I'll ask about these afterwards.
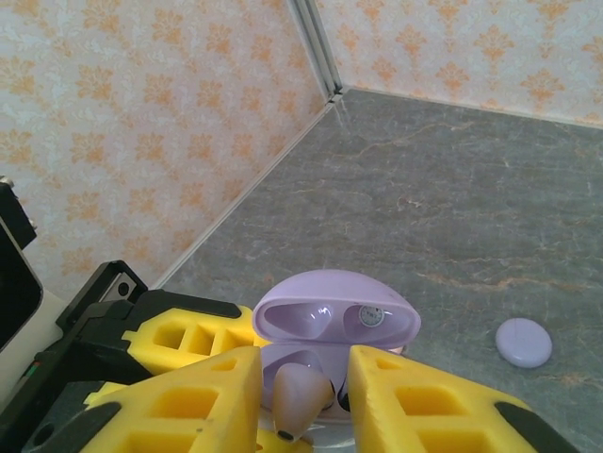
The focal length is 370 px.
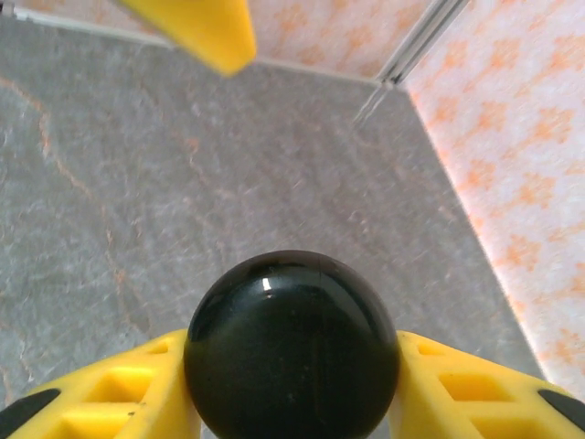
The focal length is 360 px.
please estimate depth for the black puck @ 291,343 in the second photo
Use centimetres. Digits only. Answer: 7.5
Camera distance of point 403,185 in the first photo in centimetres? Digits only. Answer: 57.2
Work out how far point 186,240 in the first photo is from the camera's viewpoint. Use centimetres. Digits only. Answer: 74.1
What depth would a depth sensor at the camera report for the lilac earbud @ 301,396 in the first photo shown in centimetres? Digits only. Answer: 9.4
